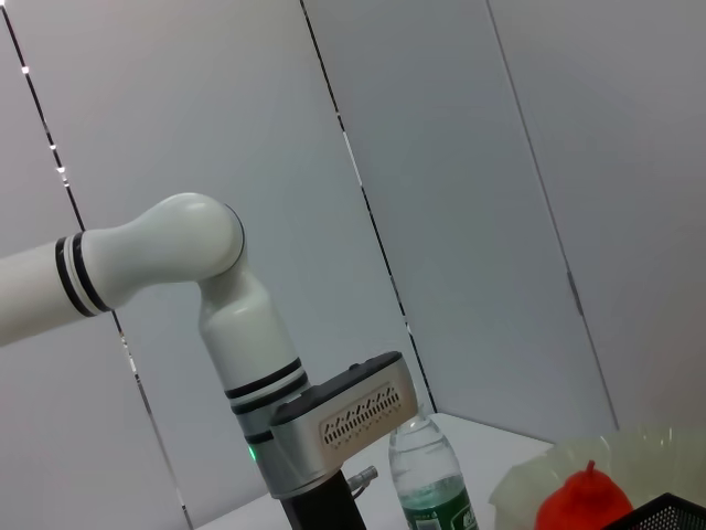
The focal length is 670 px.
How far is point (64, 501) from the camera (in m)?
0.868
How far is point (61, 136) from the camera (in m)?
0.890
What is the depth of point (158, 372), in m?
0.921
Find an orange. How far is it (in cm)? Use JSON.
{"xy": [583, 502], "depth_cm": 54.4}
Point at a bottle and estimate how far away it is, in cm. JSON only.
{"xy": [425, 486], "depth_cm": 57.6}
